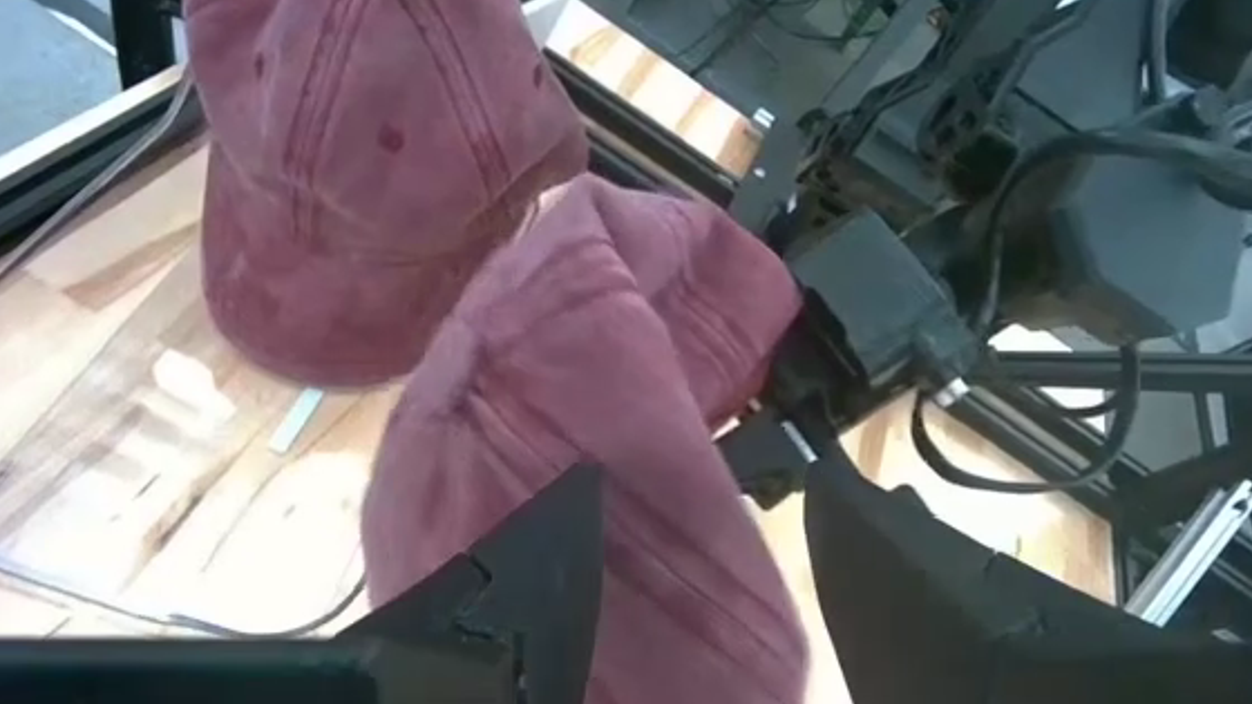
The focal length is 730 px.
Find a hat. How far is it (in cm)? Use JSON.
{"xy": [394, 117], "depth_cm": 27.5}
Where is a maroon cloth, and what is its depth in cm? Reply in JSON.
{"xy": [611, 329], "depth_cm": 11.2}
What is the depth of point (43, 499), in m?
0.303
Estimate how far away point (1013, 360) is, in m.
0.543
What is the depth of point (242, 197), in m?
0.320
